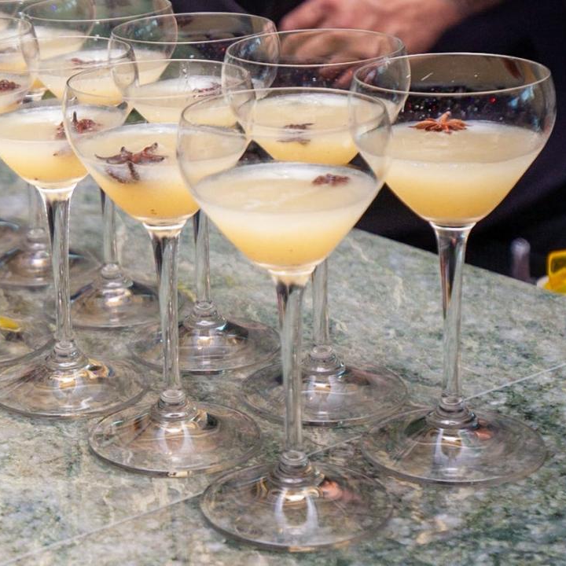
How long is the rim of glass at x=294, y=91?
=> Roughly 8 cm.
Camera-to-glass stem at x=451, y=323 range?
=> Close to 87 cm.
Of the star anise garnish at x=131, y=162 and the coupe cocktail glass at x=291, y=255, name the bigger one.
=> The coupe cocktail glass is bigger in reality.
